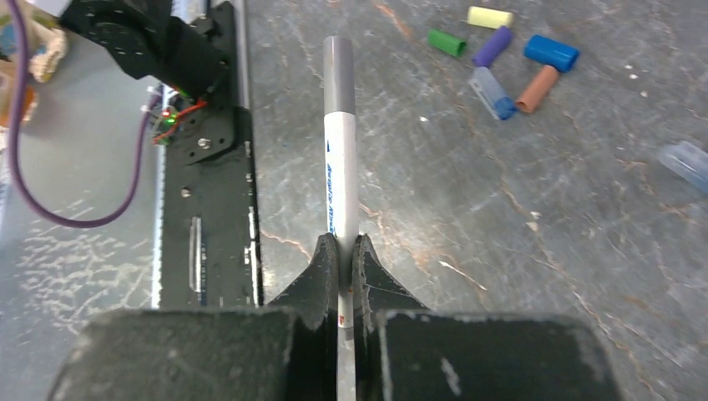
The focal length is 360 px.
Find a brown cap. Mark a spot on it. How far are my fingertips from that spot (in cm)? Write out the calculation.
Where the fingertips would meet: at (348, 242), depth ~ 15.0 cm
Brown cap: at (544, 81), depth ~ 23.5 cm
Forward = object depth - fingertip depth = 23.5 - 15.0 = 8.5 cm
Right of the fingertips ~ 12.8 cm
Down from the fingertips ~ -9.6 cm
Total distance = sqrt(forward**2 + right**2 + down**2) = sqrt(8.5**2 + 12.8**2 + (-9.6)**2) = 18.1 cm
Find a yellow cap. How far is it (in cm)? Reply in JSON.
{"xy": [482, 17], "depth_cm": 26.8}
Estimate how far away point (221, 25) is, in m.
0.406
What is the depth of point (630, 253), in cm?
19.8
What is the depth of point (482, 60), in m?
0.261
